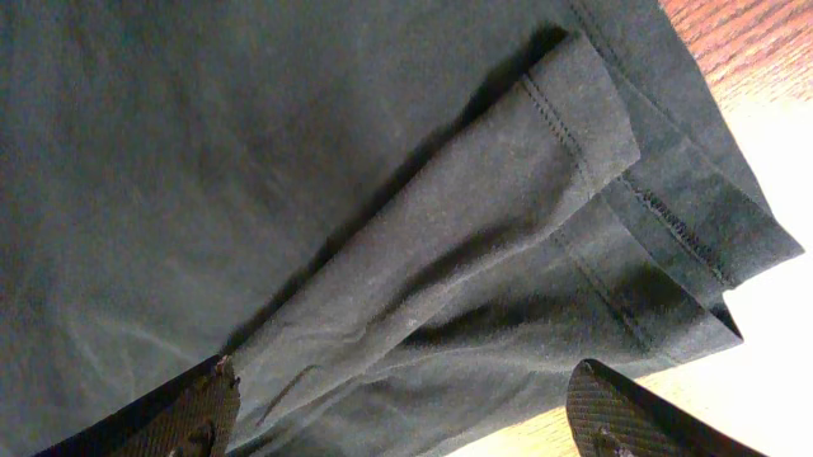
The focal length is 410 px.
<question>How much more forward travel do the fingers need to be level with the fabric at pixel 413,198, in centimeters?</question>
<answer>roughly 9.1 cm</answer>
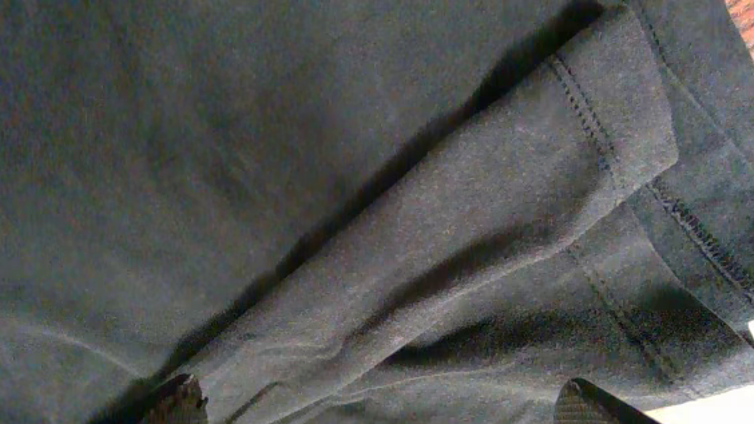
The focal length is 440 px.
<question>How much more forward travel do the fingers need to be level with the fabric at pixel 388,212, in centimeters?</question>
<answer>roughly 7.6 cm</answer>
